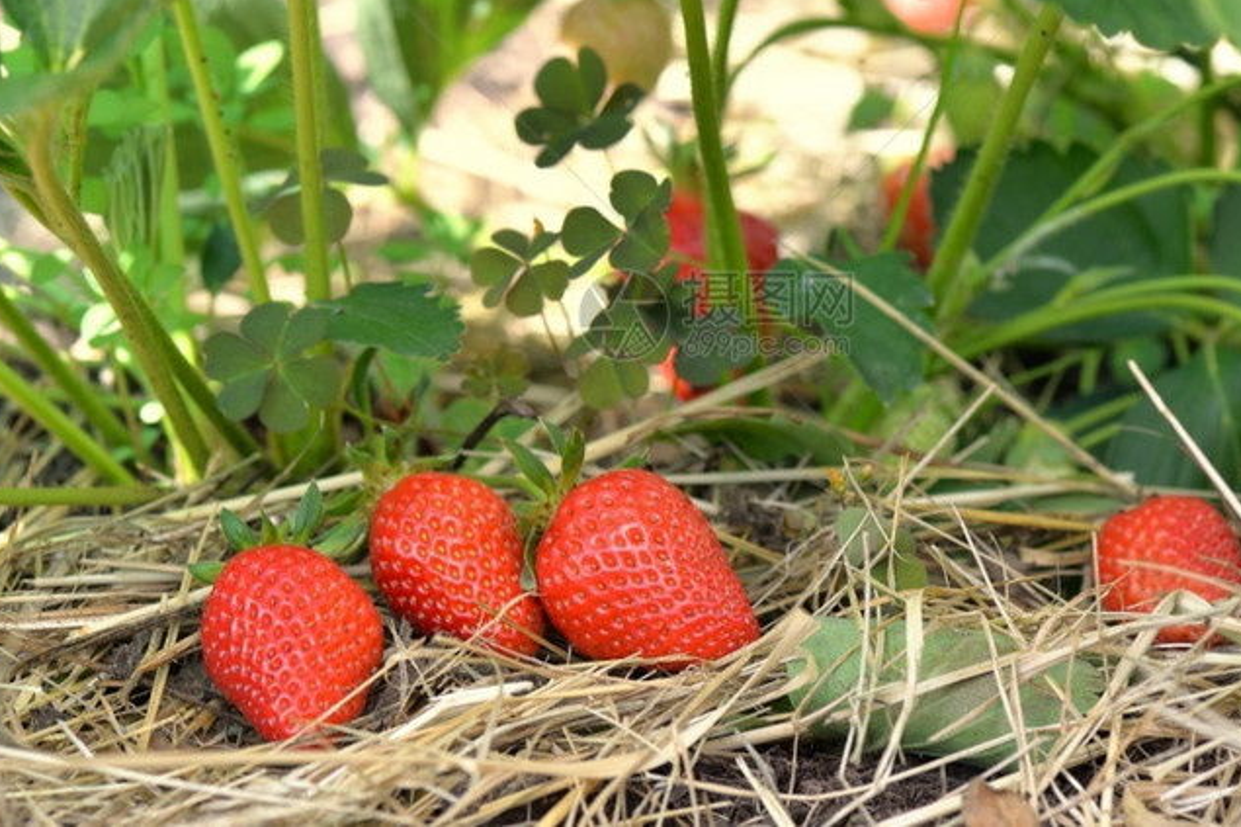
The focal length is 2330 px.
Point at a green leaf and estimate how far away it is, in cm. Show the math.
Pixel: (937, 683)
Endpoints: (788, 675), (1093, 702)
Apparent span = sqrt((1093 - 788)^2 + (702 - 675)^2) = 306 px
Actual span ≈ 5.1 cm
Depth = focal length * actual span / apparent span = 2330 * 5.1 / 306 = 38.8 cm
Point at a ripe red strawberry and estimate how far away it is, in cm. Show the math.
Pixel: (640, 575)
Endpoints: (554, 513), (741, 646)
Apparent span = sqrt((741 - 554)^2 + (646 - 513)^2) = 229 px
Actual span ≈ 3.9 cm
Depth = focal length * actual span / apparent span = 2330 * 3.9 / 229 = 39.7 cm
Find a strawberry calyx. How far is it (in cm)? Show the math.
Pixel: (286, 534)
Endpoints: (188, 565), (364, 521)
Apparent span = sqrt((364 - 188)^2 + (565 - 521)^2) = 181 px
Actual span ≈ 3.2 cm
Depth = focal length * actual span / apparent span = 2330 * 3.2 / 181 = 41.2 cm
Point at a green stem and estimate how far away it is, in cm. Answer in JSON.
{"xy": [305, 100], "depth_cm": 42.2}
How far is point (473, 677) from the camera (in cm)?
39.7
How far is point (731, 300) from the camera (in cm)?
45.9
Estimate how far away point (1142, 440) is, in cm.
47.4
